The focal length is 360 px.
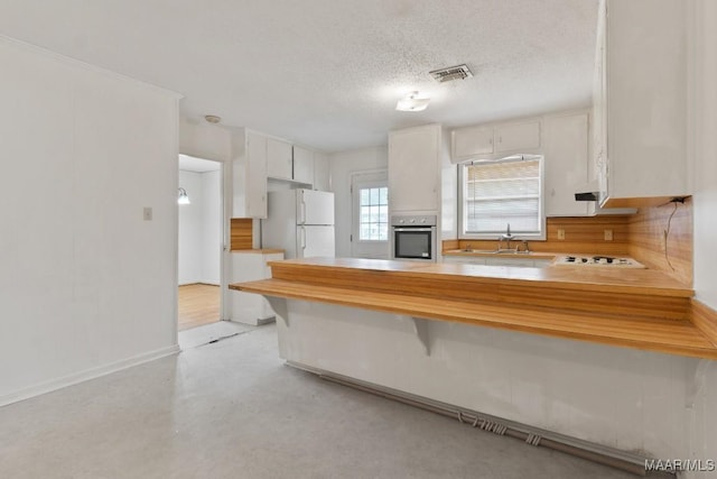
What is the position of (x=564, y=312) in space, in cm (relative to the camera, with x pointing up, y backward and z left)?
(-35, -175, -99)

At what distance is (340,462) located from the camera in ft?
5.97

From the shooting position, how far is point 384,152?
5504mm

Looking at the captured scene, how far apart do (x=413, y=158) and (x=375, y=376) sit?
2831 millimetres

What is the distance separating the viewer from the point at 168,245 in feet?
11.3

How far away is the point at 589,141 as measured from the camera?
3.81m

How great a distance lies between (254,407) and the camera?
2.38m

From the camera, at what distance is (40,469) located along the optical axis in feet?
5.85

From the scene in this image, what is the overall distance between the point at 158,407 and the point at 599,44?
343cm

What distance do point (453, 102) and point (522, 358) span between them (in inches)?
105

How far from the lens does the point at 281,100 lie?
3.60 m

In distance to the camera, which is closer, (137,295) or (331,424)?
(331,424)

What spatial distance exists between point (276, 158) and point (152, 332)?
2.70 meters

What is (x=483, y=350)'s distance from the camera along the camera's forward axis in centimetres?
206

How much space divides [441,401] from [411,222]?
8.35 feet

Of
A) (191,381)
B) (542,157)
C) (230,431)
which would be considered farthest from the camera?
(542,157)

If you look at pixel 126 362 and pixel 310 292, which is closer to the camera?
pixel 310 292

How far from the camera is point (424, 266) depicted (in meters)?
2.46

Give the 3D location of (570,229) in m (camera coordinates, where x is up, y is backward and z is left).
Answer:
(0.12, -4.20, -2.45)

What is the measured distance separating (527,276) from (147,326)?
125 inches

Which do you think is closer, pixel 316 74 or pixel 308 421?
pixel 308 421

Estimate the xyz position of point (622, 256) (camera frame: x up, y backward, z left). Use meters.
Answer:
(-0.18, -3.83, -2.78)

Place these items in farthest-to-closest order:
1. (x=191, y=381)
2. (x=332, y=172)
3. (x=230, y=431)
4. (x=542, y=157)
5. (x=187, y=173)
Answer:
1. (x=187, y=173)
2. (x=332, y=172)
3. (x=542, y=157)
4. (x=191, y=381)
5. (x=230, y=431)
